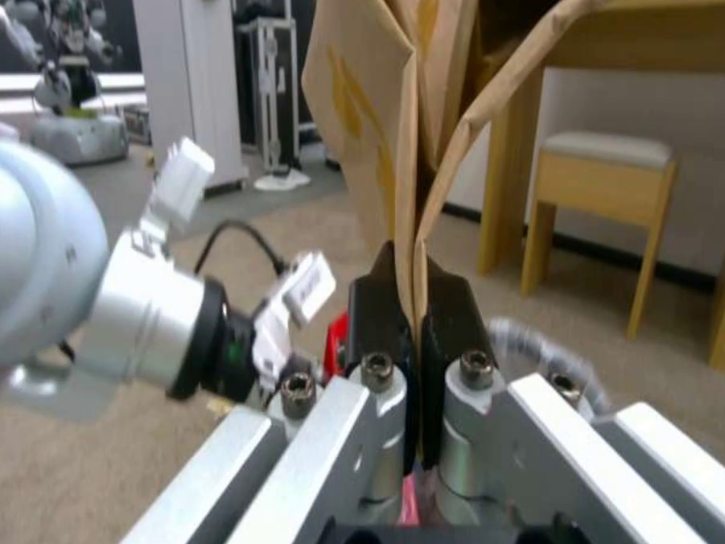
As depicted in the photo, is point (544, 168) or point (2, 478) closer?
point (2, 478)

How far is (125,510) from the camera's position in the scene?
69.8 centimetres

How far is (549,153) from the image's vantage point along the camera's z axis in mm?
1245

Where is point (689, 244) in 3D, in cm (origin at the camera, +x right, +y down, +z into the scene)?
(121.5, -7.7, 143.9)

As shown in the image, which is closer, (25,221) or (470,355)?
(470,355)

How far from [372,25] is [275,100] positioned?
2.55 m

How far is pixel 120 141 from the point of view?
2992 mm

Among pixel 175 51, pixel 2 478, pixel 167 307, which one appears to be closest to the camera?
pixel 167 307

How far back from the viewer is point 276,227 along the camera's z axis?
6.104 ft

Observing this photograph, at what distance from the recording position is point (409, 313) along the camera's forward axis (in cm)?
10.5

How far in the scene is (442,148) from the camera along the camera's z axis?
0.336ft

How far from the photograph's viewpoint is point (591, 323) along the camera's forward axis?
4.033 ft

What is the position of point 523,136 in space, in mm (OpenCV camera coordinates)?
(625, -395, 1516)

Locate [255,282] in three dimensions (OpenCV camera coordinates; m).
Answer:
(-0.380, 0.028, 1.401)

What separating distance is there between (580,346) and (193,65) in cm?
200.8

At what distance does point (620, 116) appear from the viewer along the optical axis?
4.926ft

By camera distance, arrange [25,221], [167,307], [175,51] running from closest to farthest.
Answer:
[25,221]
[167,307]
[175,51]

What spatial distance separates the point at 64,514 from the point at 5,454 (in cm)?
22.3

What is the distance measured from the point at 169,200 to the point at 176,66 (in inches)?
83.91

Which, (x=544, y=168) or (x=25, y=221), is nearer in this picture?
(x=25, y=221)

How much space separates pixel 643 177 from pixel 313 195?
1607 millimetres

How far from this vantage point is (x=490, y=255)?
1.51m

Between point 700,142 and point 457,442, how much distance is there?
177.0cm
